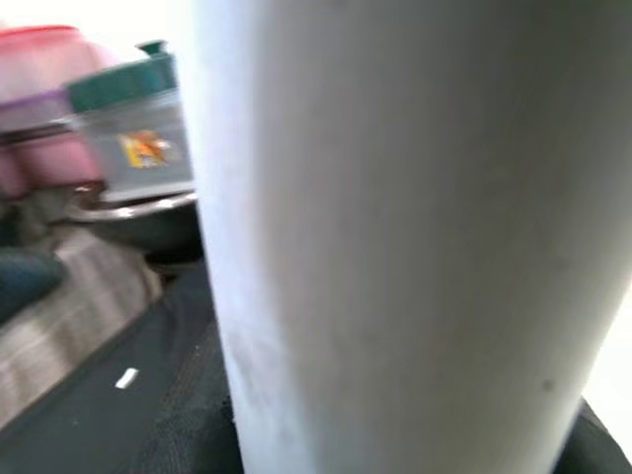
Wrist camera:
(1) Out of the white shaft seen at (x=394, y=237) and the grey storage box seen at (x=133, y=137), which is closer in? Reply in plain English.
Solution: Looking at the white shaft seen at (x=394, y=237) and the grey storage box seen at (x=133, y=137), the camera sits closer to the white shaft.
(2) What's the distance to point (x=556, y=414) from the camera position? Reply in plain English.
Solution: In camera coordinates, point (x=556, y=414) has a depth of 62 millimeters.
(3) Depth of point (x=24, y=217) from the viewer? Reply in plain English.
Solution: Relative to the camera, point (x=24, y=217) sits at a depth of 724 millimeters.
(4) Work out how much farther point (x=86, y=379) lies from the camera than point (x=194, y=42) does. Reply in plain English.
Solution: Point (x=86, y=379) sits deeper in the scene than point (x=194, y=42), by 308 millimeters.
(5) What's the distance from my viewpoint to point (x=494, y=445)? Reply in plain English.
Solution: The z-distance from the camera to point (x=494, y=445) is 61 millimeters.
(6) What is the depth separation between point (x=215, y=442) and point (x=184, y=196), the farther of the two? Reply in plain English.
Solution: How much farther point (x=184, y=196) is than point (x=215, y=442) from the camera: 485 millimeters.
